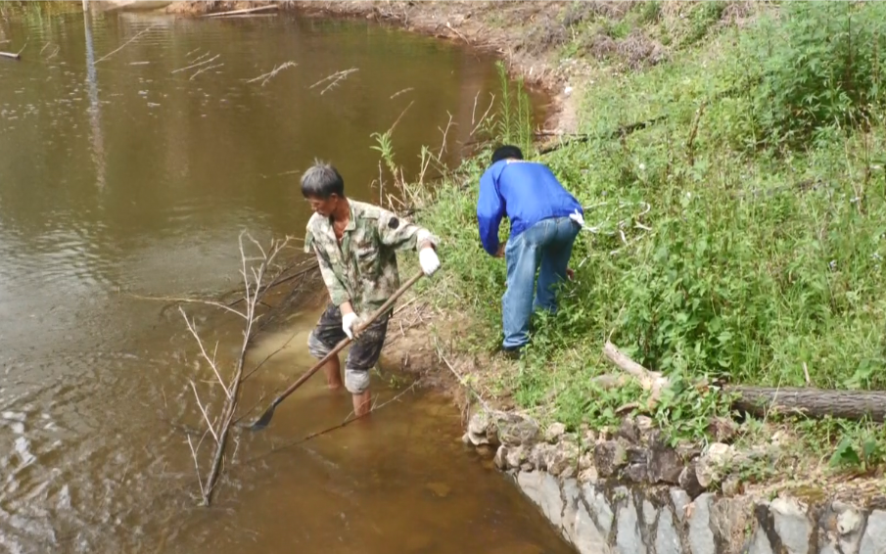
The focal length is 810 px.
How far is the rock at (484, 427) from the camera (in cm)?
444.9
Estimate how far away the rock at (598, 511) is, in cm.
369.1
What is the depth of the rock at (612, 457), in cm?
371.5
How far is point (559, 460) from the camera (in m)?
3.918
